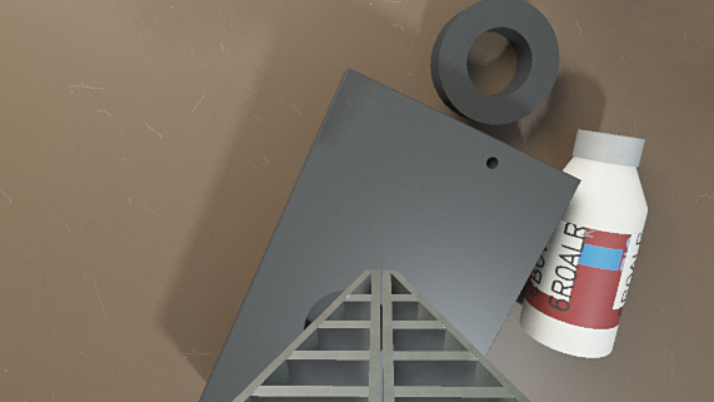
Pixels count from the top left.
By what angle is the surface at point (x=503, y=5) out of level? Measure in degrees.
0
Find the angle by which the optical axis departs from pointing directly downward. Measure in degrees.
14
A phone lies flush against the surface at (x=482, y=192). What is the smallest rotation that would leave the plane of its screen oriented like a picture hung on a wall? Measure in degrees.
90
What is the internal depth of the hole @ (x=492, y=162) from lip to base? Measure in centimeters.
0.8
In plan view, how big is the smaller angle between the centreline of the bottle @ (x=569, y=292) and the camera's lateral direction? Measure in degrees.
83
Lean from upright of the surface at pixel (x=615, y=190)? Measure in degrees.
62
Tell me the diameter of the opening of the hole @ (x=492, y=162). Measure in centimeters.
0.5
